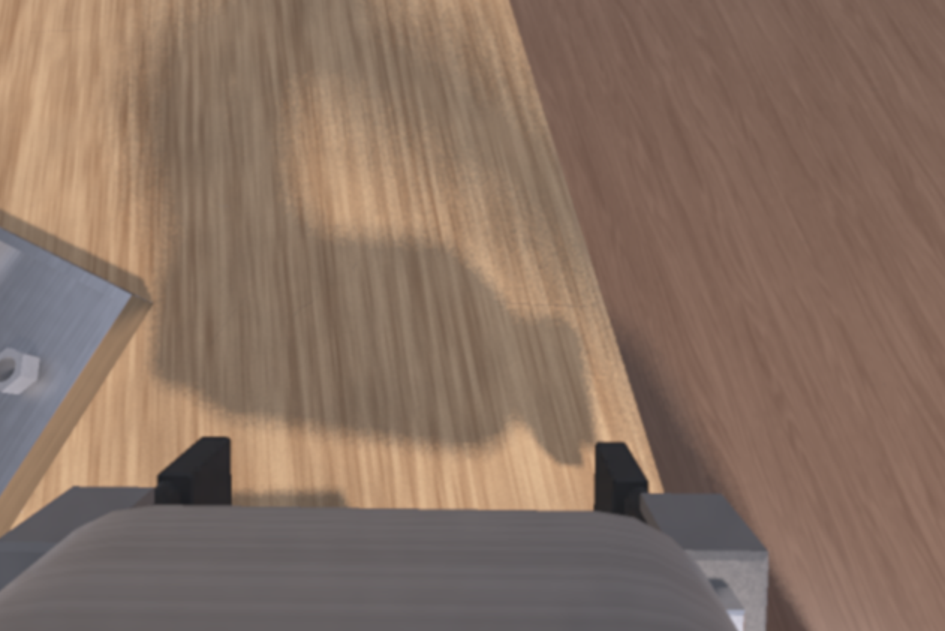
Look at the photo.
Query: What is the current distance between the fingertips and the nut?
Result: Around 0.16 meters, I'd say.
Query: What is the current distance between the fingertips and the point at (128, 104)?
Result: Around 0.20 meters, I'd say.
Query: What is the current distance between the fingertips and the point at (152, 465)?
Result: Around 0.10 meters, I'd say.
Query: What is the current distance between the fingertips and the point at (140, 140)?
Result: Around 0.18 meters, I'd say.
